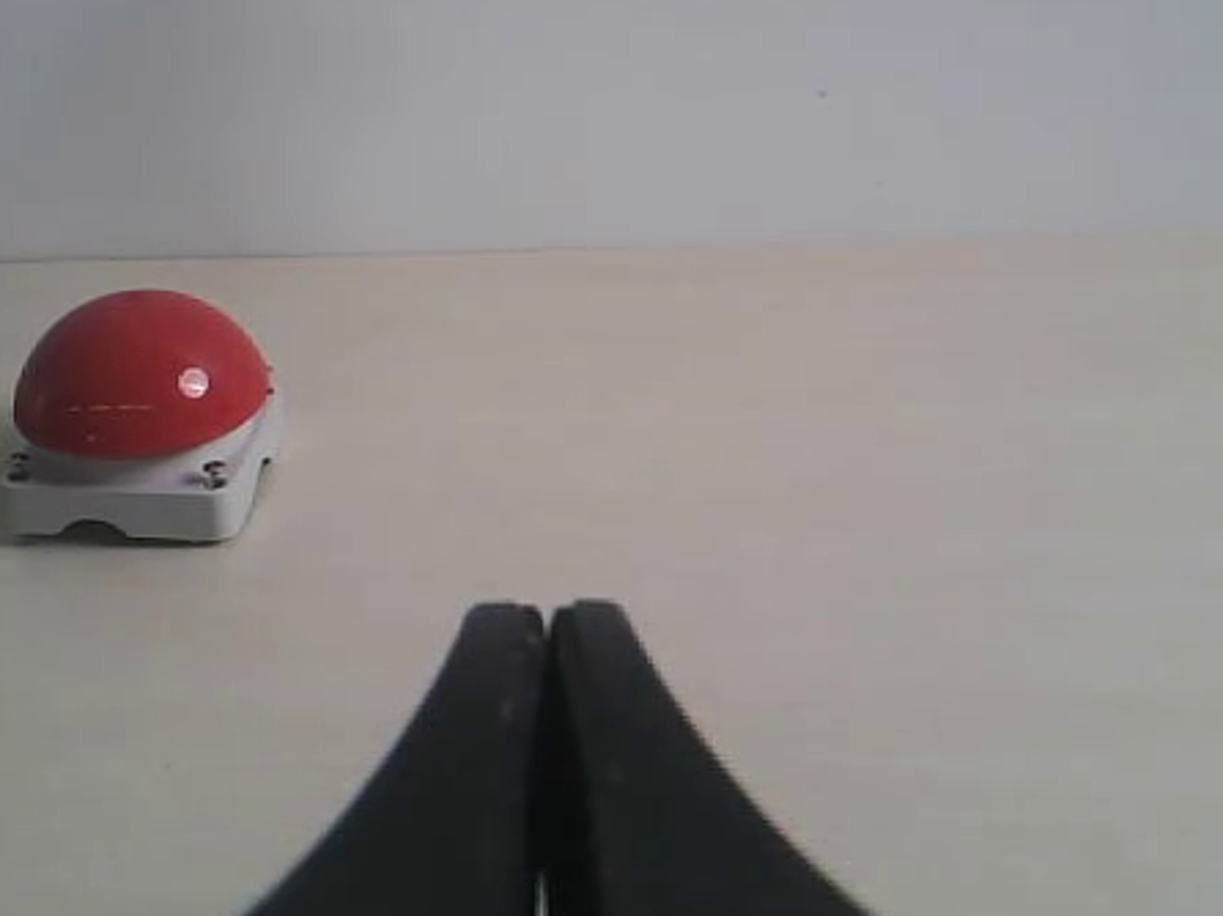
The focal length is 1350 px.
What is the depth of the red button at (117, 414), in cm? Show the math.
Actual size: about 9.5 cm
Endpoints: (12, 410), (281, 422)
Apparent size = sqrt((281 - 12)^2 + (422 - 410)^2) = 269 px
Distance = focal length * actual size / apparent size = 1350 * 9.5 / 269 = 47.7 cm
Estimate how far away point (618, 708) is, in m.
0.095
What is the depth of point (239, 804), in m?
0.375
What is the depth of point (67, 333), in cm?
48.8
